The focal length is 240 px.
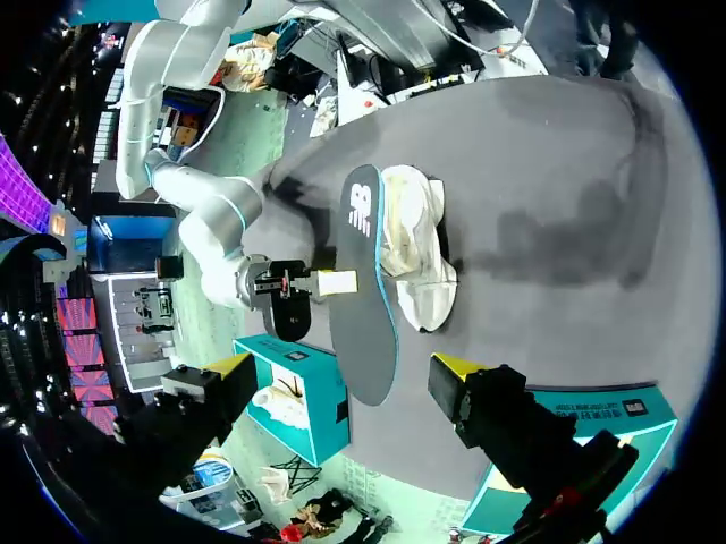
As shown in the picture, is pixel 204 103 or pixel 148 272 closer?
pixel 204 103

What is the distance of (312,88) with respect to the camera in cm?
166.9

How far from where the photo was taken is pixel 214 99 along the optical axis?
3.507 meters

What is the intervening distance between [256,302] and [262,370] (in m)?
0.579

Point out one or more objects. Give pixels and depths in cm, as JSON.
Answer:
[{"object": "insole", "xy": [364, 307], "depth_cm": 24.2}]

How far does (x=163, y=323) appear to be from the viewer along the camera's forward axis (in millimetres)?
4947

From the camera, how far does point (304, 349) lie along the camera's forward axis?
64.5 centimetres

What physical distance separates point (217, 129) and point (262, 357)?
438.5 cm

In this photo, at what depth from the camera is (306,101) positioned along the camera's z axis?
167.6 cm

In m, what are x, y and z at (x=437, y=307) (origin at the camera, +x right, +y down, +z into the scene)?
(0.139, 0.060, 0.377)

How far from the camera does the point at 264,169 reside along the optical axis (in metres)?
0.795

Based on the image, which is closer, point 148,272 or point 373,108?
point 373,108

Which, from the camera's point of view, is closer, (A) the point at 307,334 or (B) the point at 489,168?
(B) the point at 489,168

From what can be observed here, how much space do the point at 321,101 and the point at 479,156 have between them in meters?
1.771

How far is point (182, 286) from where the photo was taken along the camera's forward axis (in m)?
4.556

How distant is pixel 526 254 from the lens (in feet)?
1.059

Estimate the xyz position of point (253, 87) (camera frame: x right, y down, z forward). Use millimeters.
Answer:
(-872, -1607, 1511)

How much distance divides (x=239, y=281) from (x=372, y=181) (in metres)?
0.249
